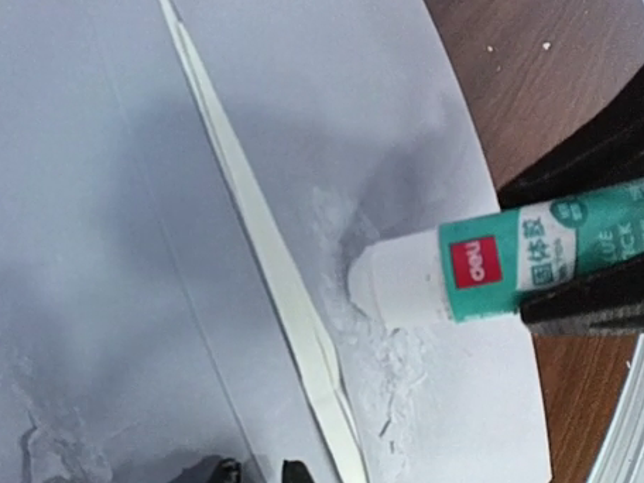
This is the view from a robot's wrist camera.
Input: If you sort the envelope and the thin brighter white strip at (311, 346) by x ascending, which is at index 0, the envelope or the thin brighter white strip?
Output: The envelope.
Input: If this photo were rotated a full 360 degrees, would the envelope end up to the left or right of the thin brighter white strip?
Output: Left.
